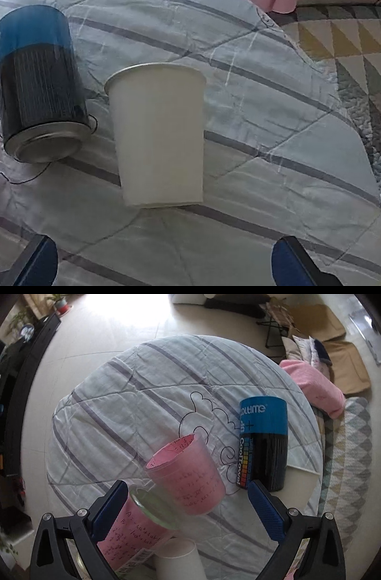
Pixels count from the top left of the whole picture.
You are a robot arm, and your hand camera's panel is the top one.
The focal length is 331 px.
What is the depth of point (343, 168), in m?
0.262
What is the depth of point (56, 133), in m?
0.209
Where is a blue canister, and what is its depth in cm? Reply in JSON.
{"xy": [38, 88], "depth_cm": 20.8}
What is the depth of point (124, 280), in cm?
22.6
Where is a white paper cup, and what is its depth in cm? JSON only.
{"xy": [159, 136], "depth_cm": 20.5}
